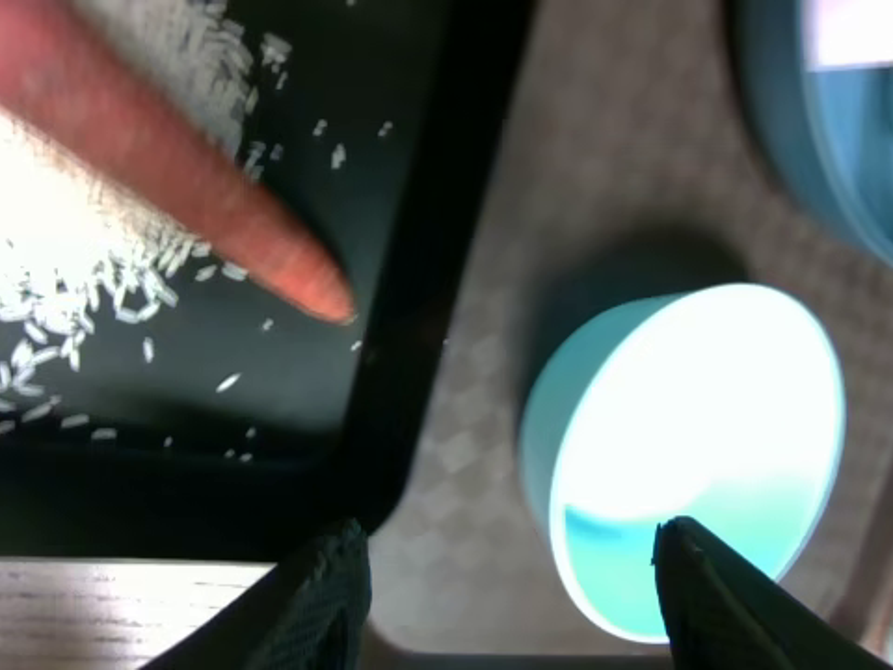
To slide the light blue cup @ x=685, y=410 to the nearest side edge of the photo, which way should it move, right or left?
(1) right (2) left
1
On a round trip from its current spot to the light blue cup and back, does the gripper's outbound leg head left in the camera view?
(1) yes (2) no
2
